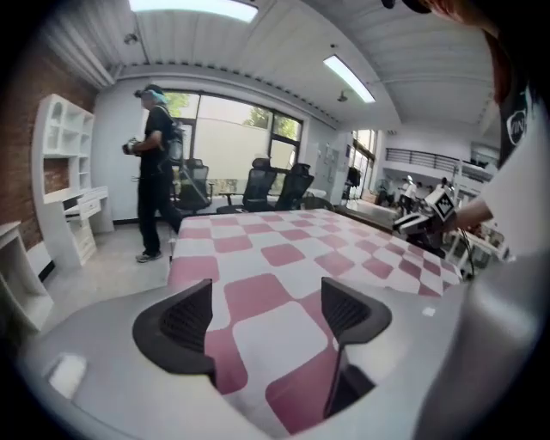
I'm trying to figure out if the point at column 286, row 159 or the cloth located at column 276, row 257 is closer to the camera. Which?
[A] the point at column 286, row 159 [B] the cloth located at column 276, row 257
B
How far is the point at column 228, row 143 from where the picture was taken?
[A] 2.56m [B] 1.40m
A
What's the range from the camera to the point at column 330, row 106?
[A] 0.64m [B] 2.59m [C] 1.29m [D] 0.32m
B
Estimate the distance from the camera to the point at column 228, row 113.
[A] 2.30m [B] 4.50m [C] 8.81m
A
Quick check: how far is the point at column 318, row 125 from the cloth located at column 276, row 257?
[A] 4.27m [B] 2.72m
A
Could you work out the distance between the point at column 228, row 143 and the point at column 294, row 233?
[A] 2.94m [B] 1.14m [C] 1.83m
A
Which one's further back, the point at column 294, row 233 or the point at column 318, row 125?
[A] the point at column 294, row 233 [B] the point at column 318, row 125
B
